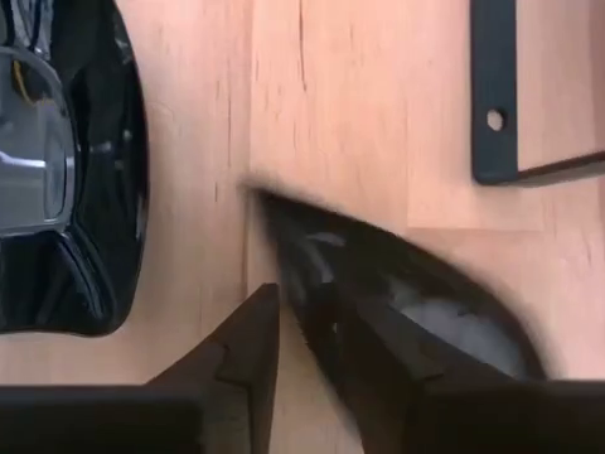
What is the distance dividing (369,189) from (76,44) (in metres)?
0.078

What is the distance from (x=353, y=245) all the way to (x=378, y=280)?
0.036 ft

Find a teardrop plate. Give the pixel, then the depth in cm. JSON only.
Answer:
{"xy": [415, 296], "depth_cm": 10.8}

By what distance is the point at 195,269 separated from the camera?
0.102m

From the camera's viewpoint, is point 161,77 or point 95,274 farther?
point 161,77

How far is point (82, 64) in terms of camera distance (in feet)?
0.260

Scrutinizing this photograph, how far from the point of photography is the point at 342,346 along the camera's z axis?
3.94 inches

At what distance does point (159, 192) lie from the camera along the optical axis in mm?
104

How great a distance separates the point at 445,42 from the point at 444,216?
53mm

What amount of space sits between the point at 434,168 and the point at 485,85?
31mm

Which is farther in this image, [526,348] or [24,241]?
[526,348]

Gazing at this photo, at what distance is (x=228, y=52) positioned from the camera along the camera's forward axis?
11.1 centimetres

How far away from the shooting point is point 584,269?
0.442 feet

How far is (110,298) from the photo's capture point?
0.078m

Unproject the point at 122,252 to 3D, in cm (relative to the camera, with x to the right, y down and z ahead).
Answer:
(-3.6, 0.5, 7.9)

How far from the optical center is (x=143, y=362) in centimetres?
9.7

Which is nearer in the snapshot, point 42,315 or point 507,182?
point 42,315

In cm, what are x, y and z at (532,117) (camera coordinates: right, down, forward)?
(7.2, -3.4, 13.3)
